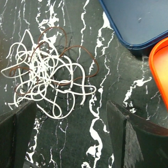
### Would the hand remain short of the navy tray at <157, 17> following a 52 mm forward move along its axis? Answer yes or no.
yes

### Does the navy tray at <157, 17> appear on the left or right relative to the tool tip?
Right, I think.

